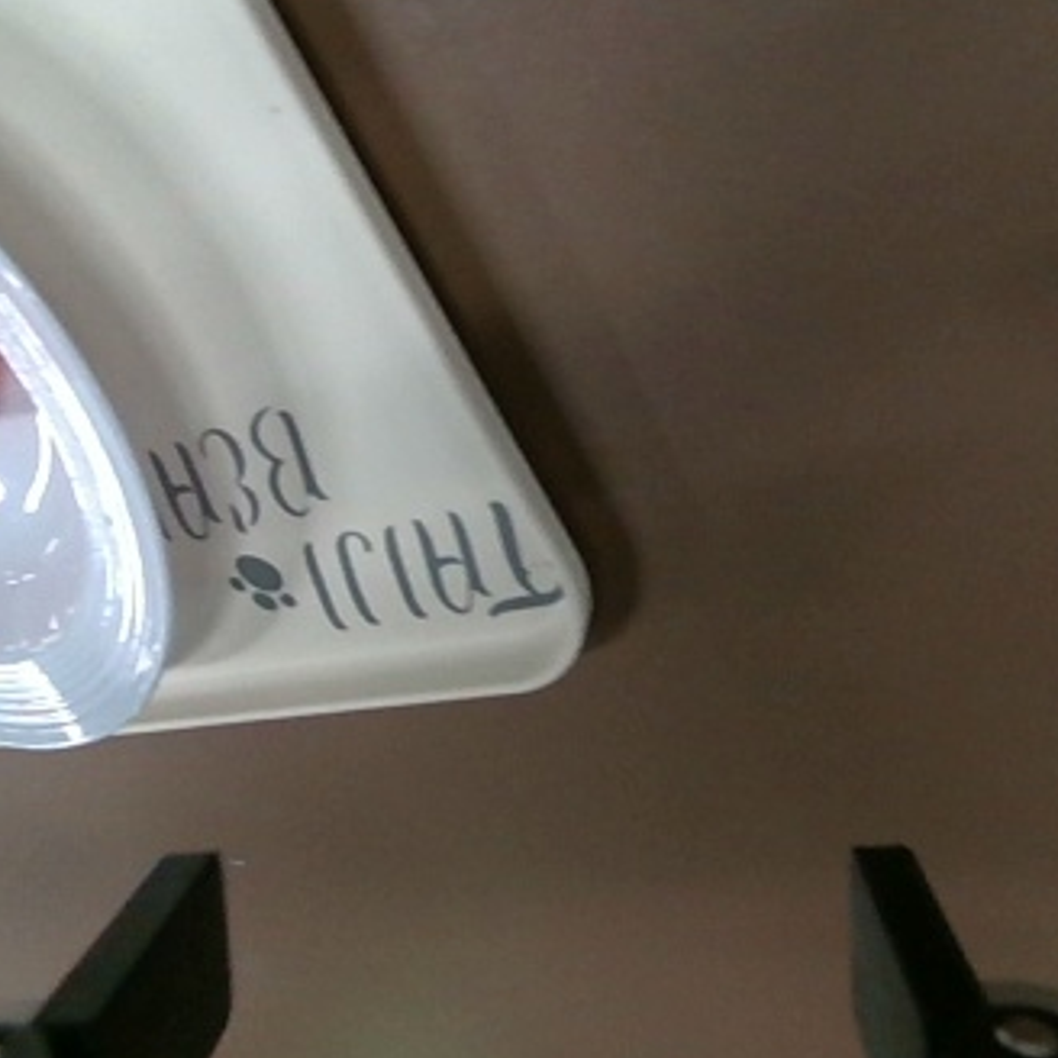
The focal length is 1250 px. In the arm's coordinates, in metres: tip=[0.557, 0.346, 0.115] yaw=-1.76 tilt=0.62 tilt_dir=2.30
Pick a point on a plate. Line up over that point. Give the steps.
Plate: pixel (69, 604)
Spot straight below the gripper: (794, 420)
Offset right in the picture ≈ -0.198 m
Offset up in the picture ≈ -0.097 m
Picture right, in the arm's axes = (cos(yaw), sin(yaw)) = (cos(-1.76), sin(-1.76)) = (-0.188, -0.982)
Picture up, in the arm's axes = (-sin(yaw), cos(yaw)) = (0.982, -0.188)
Move = offset right * picture right + offset up * picture up = -0.198 * (-0.188, -0.982) + (-0.097) * (0.982, -0.188) = (-0.058, 0.213) m
Target = tip + move = (0.557, 0.346) + (-0.058, 0.213) = (0.499, 0.559) m
Length of the move = sqrt((-0.058)^2 + 0.213^2) = 0.221 m
Lined up already (within 0.02 m)? 0.221 >= 0.02, so no
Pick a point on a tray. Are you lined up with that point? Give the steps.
Tray: pixel (391, 582)
Spot straight below the gripper: (794, 420)
Offset right in the picture ≈ -0.101 m
Offset up in the picture ≈ -0.073 m
Picture right, in the arm's axes = (cos(yaw), sin(yaw)) = (cos(-1.76), sin(-1.76)) = (-0.188, -0.982)
Picture up, in the arm's axes = (-sin(yaw), cos(yaw)) = (0.982, -0.188)
Move = offset right * picture right + offset up * picture up = -0.101 * (-0.188, -0.982) + (-0.073) * (0.982, -0.188) = (-0.053, 0.113) m
Target = tip + move = (0.557, 0.346) + (-0.053, 0.113) = (0.504, 0.459) m
Length of the move = sqrt((-0.053)^2 + 0.113^2) = 0.125 m
Lined up (within 0.02 m)? 0.125 >= 0.02, so no
